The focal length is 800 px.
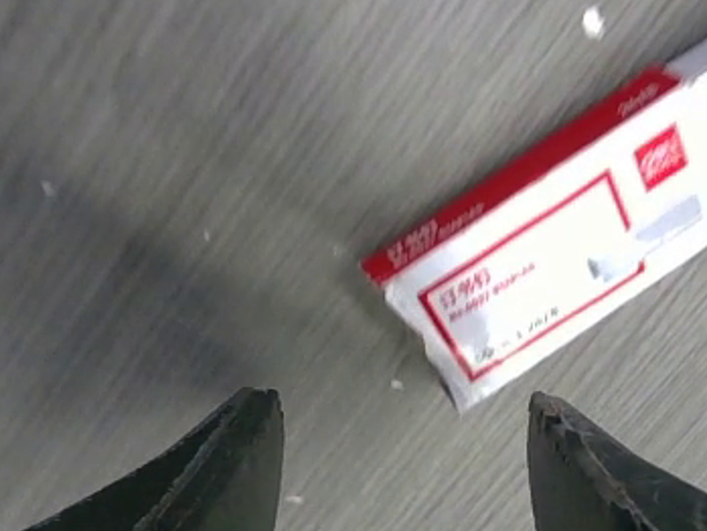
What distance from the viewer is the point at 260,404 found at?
13.7 centimetres

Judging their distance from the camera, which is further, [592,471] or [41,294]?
[41,294]

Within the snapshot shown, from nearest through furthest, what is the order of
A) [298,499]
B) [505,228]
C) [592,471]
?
[592,471], [505,228], [298,499]

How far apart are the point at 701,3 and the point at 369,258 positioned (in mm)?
78

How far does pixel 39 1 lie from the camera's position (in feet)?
0.375

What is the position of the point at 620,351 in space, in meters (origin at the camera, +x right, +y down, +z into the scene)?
(0.064, 0.020, 0.184)

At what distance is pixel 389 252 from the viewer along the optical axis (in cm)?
14.8

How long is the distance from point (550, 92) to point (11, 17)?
3.48 inches

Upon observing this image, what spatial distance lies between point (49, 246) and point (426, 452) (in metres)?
0.093

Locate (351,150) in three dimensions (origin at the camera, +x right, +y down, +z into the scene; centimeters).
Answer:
(0.0, -2.0, 13.9)

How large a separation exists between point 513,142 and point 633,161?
0.022m

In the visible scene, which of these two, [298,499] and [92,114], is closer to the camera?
[92,114]

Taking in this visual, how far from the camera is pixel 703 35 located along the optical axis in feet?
0.491

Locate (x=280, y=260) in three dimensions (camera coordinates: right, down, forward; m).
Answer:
(-0.013, -0.001, 0.145)

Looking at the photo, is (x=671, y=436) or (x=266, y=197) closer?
(x=266, y=197)

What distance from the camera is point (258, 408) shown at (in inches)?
5.26

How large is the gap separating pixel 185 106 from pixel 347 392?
0.220 feet

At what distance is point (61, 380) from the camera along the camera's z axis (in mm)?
142

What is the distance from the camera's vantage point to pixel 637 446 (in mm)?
203

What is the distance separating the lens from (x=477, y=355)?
15.5cm

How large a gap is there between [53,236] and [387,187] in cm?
5.6

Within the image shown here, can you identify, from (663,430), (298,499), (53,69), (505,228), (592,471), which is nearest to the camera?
(592,471)

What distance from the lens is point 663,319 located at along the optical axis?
183 millimetres
